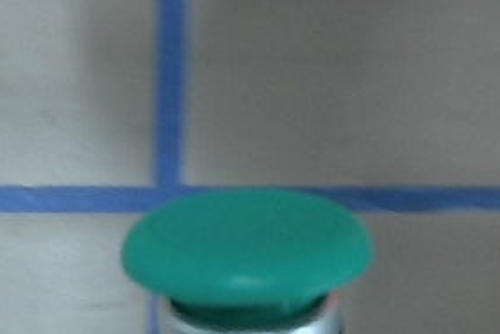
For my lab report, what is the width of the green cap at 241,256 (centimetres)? Approximately 4.2 cm
